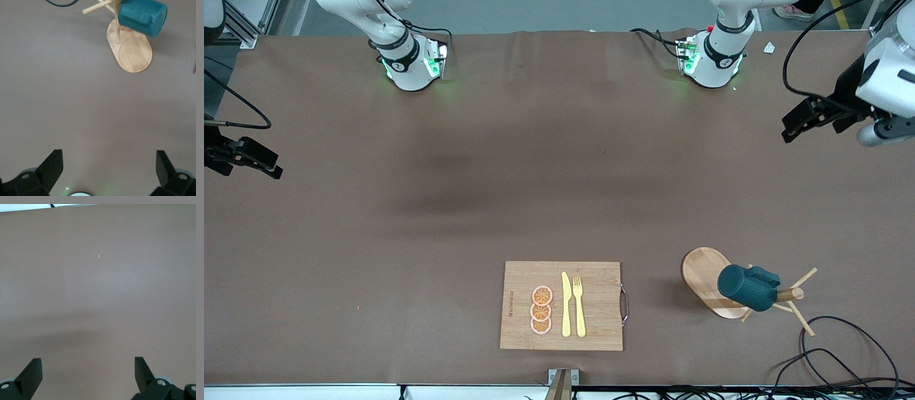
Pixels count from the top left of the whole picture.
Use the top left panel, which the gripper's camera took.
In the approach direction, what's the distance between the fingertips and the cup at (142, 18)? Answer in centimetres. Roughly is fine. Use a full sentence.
Counting only the direction the gripper points, the cup at (142, 18) is ahead of the jaw tips by 21 centimetres.

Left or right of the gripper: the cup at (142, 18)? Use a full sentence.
Relative to the gripper, the cup at (142, 18) is on the right.

